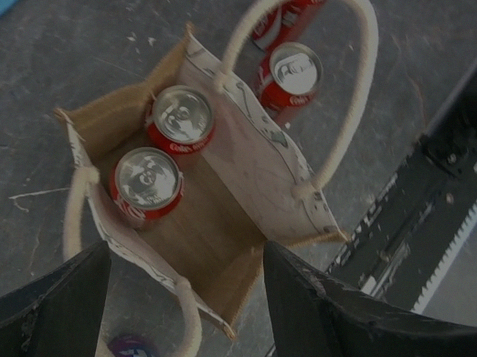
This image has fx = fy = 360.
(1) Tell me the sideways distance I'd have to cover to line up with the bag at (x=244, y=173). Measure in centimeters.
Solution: 6.2 to the right
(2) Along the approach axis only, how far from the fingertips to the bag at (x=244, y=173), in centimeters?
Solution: 18.4
